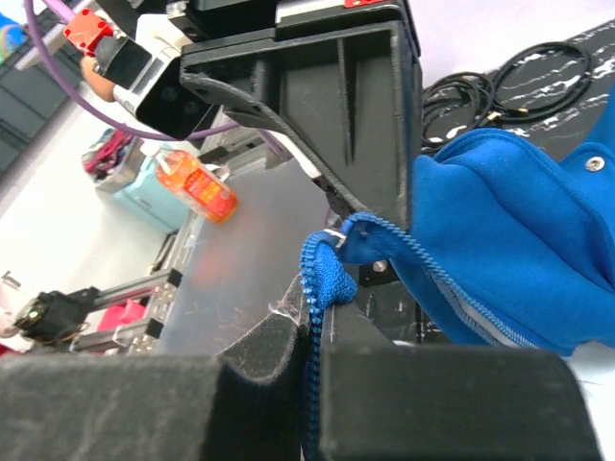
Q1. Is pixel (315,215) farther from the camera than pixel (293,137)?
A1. Yep.

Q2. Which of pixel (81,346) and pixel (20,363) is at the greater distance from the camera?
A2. In terms of distance to the camera, between pixel (81,346) and pixel (20,363) the larger belongs to pixel (81,346).

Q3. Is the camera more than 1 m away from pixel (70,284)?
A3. Yep.

